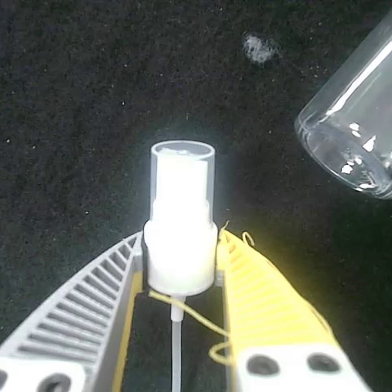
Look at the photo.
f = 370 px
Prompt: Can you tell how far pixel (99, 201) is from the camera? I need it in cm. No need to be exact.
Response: 15 cm

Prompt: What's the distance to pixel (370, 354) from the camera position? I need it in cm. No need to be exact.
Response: 14 cm

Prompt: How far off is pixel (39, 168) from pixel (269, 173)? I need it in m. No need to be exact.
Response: 0.09 m

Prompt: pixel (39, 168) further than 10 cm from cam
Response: yes

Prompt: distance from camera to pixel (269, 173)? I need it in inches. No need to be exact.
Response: 6 in

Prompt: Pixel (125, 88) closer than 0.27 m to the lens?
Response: yes

